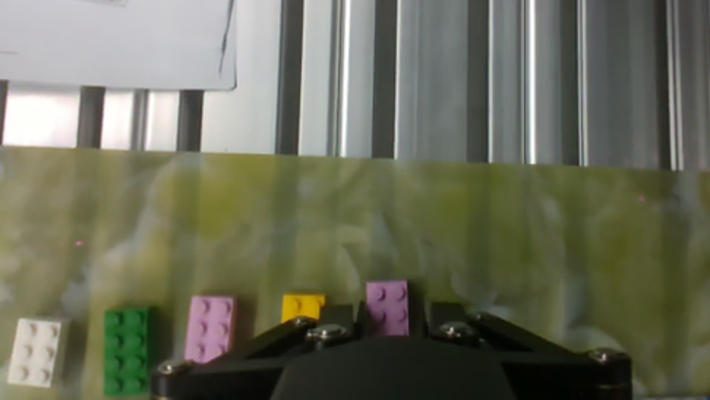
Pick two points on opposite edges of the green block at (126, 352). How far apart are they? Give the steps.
True size: about 1.6 cm
Edges: (104, 352), (148, 352)
Size in the image = 148 - 104 = 44 px
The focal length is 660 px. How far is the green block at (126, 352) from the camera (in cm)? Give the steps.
Depth = focal length * true size / size in the image = 660 * 1.6 / 44 = 24.0 cm
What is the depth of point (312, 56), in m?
0.280
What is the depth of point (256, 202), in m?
0.270
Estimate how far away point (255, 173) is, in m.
0.271
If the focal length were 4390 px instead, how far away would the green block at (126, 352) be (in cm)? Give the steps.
Depth = focal length * true size / size in the image = 4390 * 1.6 / 44 = 159.6 cm
